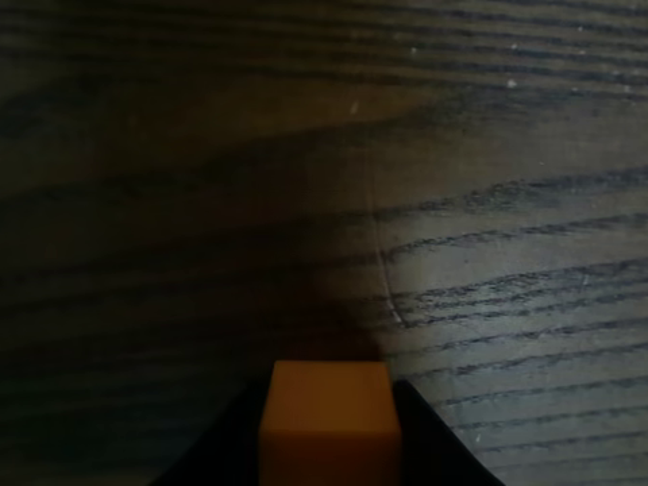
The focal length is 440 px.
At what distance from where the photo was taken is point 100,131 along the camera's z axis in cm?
8.8

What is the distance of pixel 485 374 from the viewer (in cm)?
10.4

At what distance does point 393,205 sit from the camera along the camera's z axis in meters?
0.094

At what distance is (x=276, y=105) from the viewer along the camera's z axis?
0.089 m

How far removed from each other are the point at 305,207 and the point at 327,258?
12 millimetres

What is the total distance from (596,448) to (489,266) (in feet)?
0.190

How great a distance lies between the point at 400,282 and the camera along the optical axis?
0.098m

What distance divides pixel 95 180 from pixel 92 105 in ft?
0.048

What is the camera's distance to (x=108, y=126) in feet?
0.288

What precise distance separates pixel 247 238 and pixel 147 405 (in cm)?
4.7

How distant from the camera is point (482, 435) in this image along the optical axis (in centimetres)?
10.7

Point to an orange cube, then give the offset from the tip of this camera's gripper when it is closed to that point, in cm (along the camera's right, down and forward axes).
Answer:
(327,415), offset (0.0, -0.4, -1.4)

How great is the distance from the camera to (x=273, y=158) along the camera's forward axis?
3.57 inches

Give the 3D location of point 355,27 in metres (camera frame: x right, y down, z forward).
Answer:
(0.006, -0.043, 0.086)

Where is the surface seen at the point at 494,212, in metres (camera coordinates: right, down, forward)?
(0.038, -0.007, 0.096)
